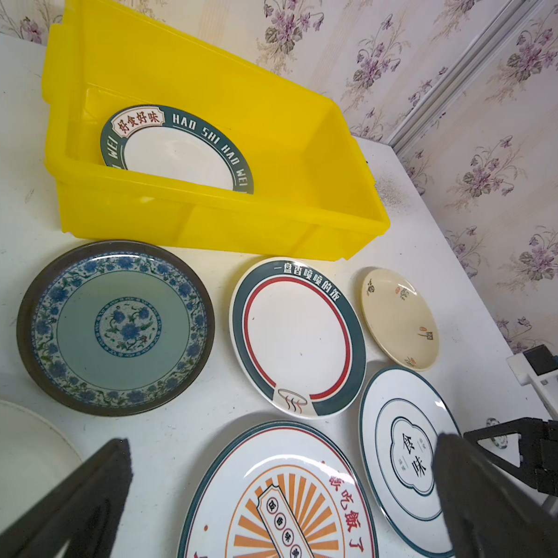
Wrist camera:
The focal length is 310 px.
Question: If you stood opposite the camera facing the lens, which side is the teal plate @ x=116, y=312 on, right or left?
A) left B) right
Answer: B

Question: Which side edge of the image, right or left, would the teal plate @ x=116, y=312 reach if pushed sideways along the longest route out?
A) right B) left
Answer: A

